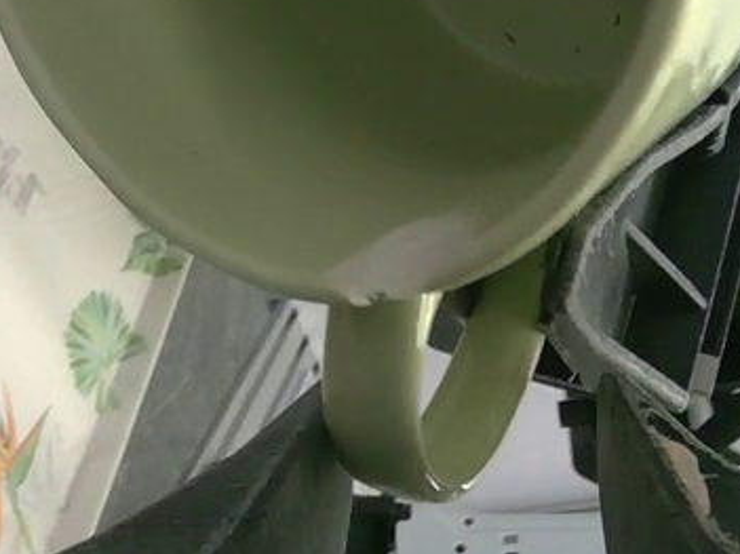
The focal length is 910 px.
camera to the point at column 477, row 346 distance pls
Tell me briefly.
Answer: About 139 millimeters.
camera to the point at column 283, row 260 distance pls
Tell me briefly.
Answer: About 109 millimeters.
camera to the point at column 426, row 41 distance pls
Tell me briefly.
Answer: About 152 millimeters.
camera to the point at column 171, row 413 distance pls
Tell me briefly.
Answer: About 621 millimeters.
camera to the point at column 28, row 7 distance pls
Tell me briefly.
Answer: About 114 millimeters.
